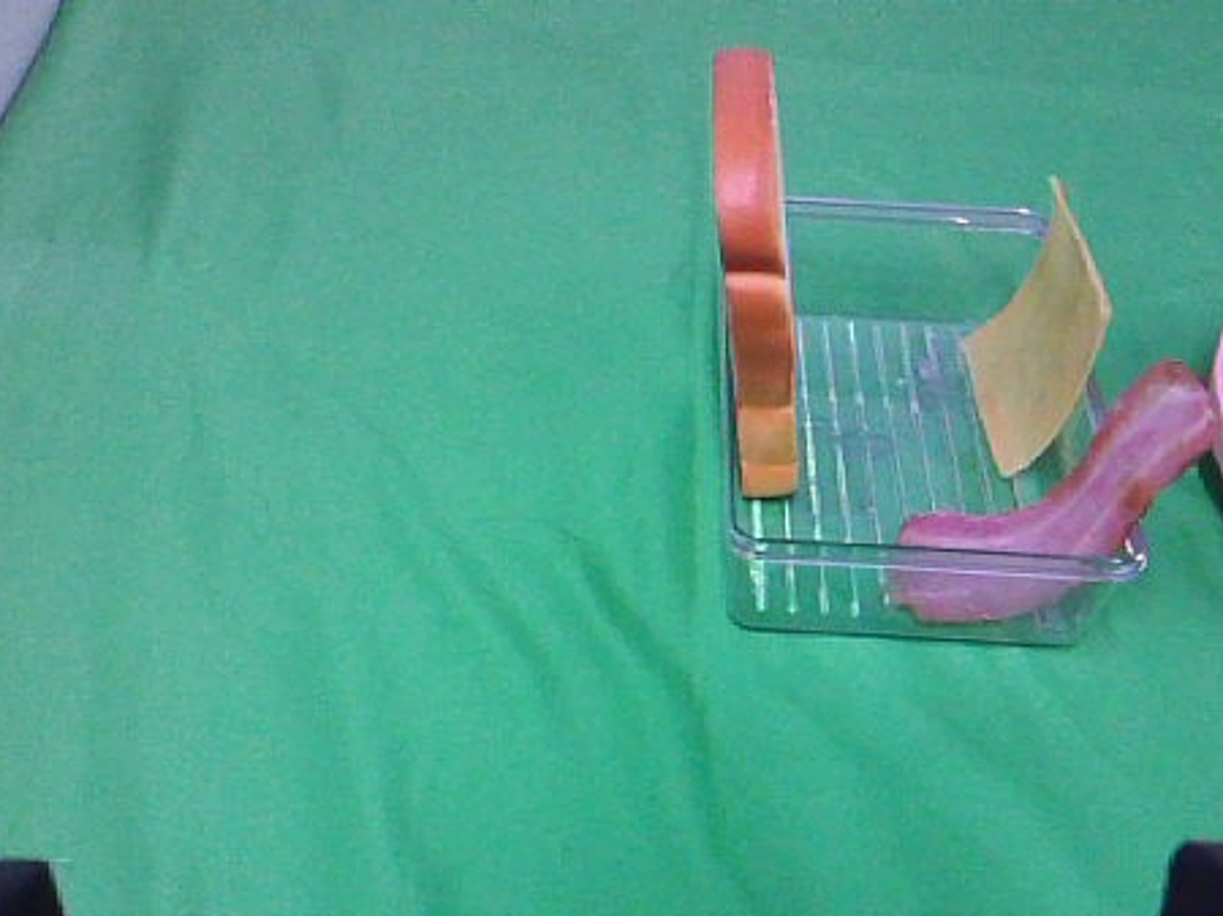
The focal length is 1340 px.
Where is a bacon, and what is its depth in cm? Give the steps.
Location: (1164, 422)
Edges: (908, 606), (1216, 412)
Apparent size = √((1216 - 908)² + (606 - 412)²) = 364 px
True size ≈ 11.2 cm
Distance from the camera = focal length × true size / apparent size = 1340 × 11.2 / 364 = 41.2 cm
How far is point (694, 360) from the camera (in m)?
0.554
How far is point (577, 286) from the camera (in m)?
0.582
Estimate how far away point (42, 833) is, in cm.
39.9
